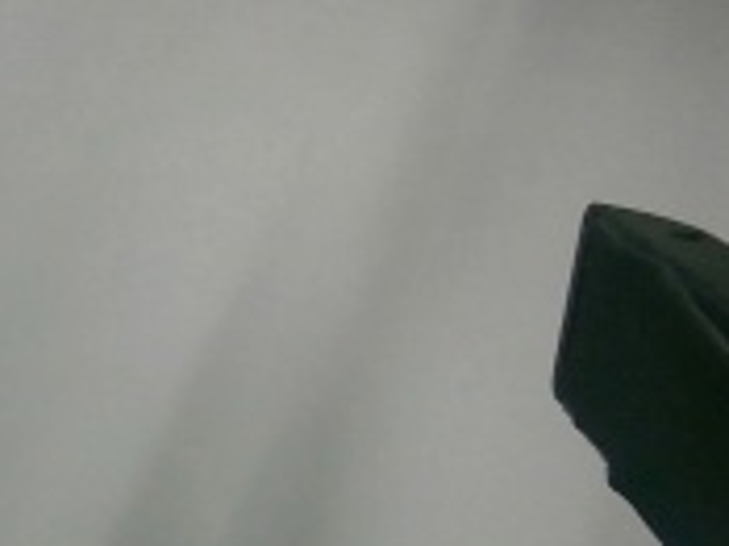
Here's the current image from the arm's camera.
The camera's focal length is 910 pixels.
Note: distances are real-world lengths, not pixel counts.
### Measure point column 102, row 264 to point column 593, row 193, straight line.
roughly 129 millimeters

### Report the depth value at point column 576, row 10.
roughly 283 millimeters

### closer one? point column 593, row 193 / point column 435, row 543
point column 435, row 543

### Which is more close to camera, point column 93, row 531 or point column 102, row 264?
point column 93, row 531

